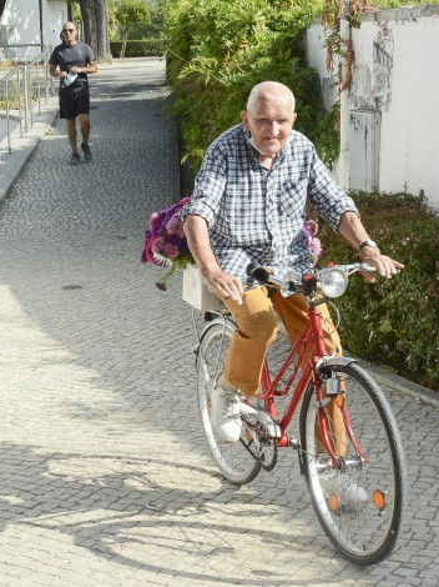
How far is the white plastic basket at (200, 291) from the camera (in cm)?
545.3
